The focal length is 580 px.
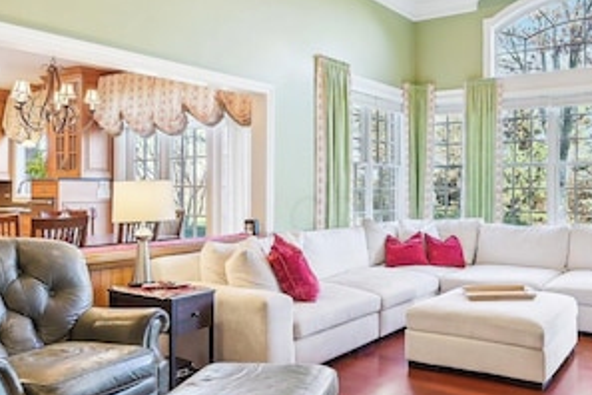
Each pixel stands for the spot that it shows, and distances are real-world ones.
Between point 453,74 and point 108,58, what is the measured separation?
390 centimetres

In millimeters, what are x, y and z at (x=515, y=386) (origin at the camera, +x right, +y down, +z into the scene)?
(1287, 1111, 3174)

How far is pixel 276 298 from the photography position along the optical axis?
3.43m

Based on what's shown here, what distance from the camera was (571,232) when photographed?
4.95 metres

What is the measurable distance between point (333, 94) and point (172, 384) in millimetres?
3144

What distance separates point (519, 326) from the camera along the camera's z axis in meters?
3.14

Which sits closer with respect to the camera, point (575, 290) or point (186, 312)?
point (186, 312)

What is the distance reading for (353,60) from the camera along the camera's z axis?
5.91 meters

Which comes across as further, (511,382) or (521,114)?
(521,114)

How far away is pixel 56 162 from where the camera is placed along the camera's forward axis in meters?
7.73

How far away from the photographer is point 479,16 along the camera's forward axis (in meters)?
6.22

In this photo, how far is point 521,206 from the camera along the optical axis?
5.97m

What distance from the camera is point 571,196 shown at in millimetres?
5614

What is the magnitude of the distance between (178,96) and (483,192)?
3.24 metres

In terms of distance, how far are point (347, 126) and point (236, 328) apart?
2827 mm

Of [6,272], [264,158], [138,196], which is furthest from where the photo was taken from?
[264,158]

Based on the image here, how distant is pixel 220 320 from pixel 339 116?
8.89 feet

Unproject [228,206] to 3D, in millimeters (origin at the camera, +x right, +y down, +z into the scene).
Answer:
(-626, 96, 6040)

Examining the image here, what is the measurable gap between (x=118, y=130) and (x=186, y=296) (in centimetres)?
366

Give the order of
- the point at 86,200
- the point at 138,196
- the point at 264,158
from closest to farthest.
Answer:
the point at 138,196 < the point at 264,158 < the point at 86,200

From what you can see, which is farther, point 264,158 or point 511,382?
point 264,158

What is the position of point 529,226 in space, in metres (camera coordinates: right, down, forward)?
(2.35, 0.29, 5.46)

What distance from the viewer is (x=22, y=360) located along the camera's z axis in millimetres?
2610
